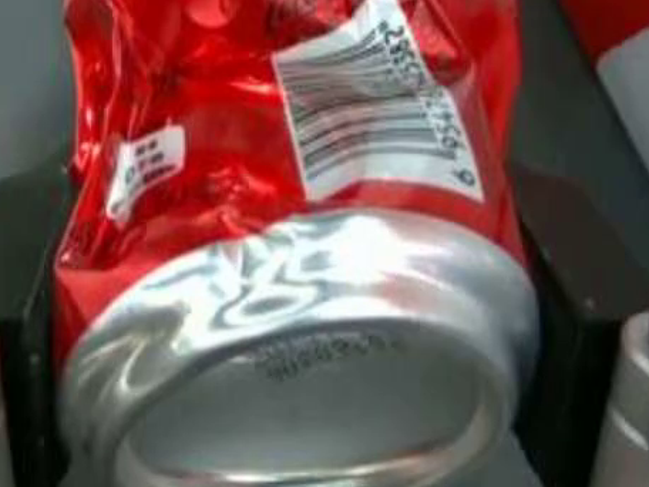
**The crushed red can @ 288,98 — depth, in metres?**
About 0.093 m.

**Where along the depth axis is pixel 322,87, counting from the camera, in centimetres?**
About 9.4 cm.

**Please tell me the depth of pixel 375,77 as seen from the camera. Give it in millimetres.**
About 96 mm.

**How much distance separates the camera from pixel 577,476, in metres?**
About 0.108 m.

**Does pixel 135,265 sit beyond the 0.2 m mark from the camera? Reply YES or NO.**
NO.

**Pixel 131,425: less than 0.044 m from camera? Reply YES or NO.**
NO.

